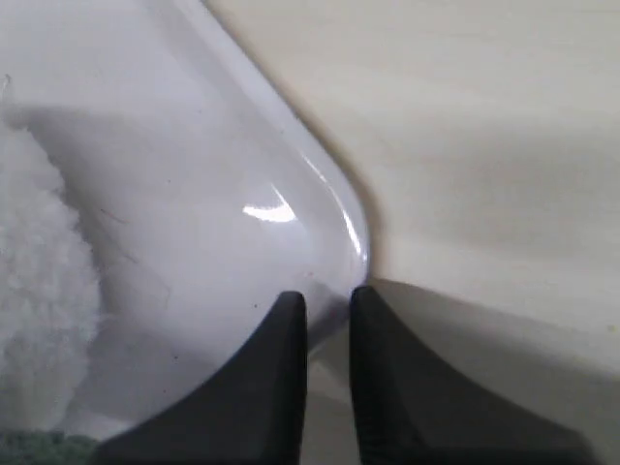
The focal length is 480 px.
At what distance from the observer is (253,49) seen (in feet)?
0.50

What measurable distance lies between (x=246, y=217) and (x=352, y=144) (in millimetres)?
40

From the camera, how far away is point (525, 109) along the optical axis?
4.96 inches

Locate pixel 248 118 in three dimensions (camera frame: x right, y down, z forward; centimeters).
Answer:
(-1.9, -3.0, 15.0)

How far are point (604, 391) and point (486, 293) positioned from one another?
0.04 metres

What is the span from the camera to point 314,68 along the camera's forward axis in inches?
5.78

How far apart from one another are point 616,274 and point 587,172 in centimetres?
2.6

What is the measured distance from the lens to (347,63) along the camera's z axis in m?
0.14

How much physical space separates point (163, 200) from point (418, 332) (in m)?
0.09

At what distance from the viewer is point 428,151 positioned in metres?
0.14

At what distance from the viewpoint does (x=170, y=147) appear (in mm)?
160

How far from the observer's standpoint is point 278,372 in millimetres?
78

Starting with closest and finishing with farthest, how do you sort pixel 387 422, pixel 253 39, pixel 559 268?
pixel 387 422 < pixel 559 268 < pixel 253 39

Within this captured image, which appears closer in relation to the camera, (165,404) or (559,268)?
(559,268)

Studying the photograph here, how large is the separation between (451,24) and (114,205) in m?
0.12

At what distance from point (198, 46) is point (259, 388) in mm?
121

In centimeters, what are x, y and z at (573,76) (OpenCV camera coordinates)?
(6.7, -3.5, 12.2)

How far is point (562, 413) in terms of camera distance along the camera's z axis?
120 mm

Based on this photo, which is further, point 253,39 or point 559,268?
point 253,39

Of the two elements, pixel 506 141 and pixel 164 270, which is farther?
pixel 164 270

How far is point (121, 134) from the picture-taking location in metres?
0.17

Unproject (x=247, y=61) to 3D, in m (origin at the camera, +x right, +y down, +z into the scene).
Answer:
(-0.019, -0.048, 0.150)

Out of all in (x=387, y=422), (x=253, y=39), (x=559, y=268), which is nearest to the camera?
(x=387, y=422)
